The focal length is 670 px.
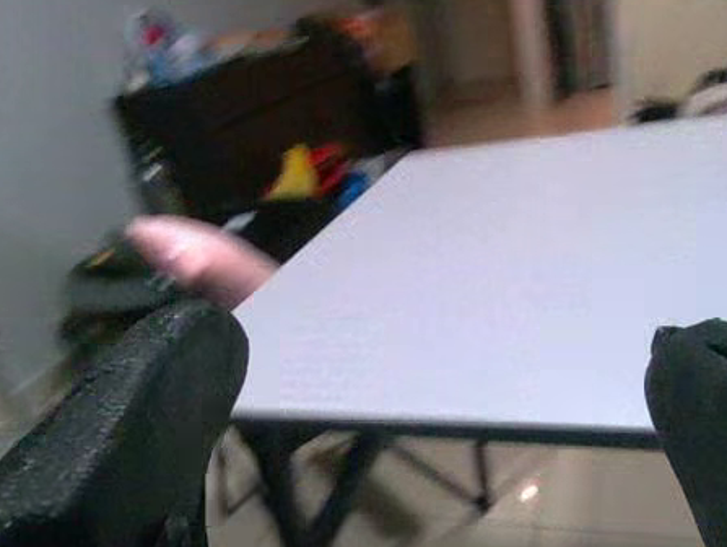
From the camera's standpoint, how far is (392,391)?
44.1 cm

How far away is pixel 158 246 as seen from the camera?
0.973m

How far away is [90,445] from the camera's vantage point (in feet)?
0.211

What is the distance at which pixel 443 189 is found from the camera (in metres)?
0.817

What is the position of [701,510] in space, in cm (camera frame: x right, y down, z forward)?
(4.5, 3.2, 8.6)

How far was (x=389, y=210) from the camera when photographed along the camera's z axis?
2.602ft

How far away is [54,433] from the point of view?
0.066 meters

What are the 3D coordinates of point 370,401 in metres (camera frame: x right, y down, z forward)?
(0.005, 0.084, 0.437)

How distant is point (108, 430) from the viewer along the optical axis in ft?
0.217

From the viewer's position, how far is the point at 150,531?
0.070m

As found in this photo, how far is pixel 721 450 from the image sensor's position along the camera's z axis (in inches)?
3.09

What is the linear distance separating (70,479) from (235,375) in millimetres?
40

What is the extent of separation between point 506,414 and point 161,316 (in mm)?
331

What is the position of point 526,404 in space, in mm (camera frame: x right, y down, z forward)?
(97, 78, 391)
